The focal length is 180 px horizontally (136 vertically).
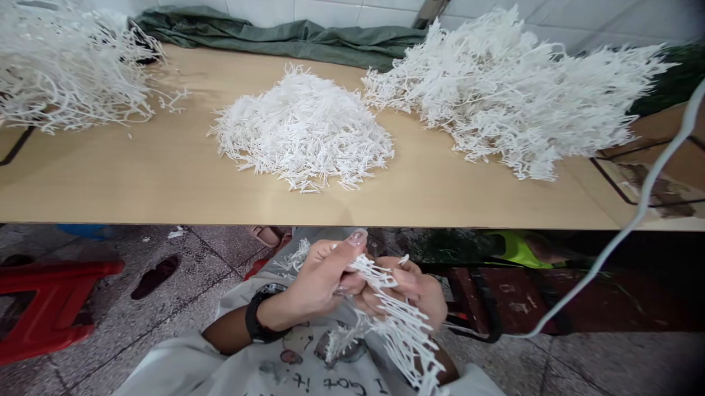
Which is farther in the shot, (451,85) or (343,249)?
(451,85)

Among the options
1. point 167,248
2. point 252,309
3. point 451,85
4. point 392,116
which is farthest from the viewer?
point 167,248

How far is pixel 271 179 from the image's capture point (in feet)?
0.827

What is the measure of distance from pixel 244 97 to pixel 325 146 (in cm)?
18.9

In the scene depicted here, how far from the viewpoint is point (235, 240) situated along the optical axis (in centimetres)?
83.7

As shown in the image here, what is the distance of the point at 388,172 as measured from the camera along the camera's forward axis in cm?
34.0

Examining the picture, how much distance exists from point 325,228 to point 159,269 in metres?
0.962

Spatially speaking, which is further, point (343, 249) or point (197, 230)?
point (197, 230)

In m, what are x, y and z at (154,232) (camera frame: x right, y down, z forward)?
(-1.068, 0.250, 0.718)

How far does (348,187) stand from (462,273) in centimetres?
52.6

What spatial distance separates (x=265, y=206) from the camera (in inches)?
9.06

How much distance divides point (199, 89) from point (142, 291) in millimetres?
1112

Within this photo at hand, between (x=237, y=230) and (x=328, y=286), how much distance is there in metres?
0.967

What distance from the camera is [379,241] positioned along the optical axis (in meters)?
1.111

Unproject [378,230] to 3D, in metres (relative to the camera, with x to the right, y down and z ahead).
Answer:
(0.152, 0.271, 1.171)

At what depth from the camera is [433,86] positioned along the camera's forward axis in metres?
0.373

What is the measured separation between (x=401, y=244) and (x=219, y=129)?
1170 millimetres

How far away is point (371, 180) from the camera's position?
0.318m

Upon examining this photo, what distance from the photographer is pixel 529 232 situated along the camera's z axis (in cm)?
127.0

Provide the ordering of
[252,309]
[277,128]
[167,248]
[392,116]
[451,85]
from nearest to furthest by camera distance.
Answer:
[252,309] → [277,128] → [451,85] → [392,116] → [167,248]

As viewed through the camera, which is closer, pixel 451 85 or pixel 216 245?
pixel 451 85

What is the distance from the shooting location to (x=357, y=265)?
143mm

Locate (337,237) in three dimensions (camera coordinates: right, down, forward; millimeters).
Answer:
(-33, 113, 383)
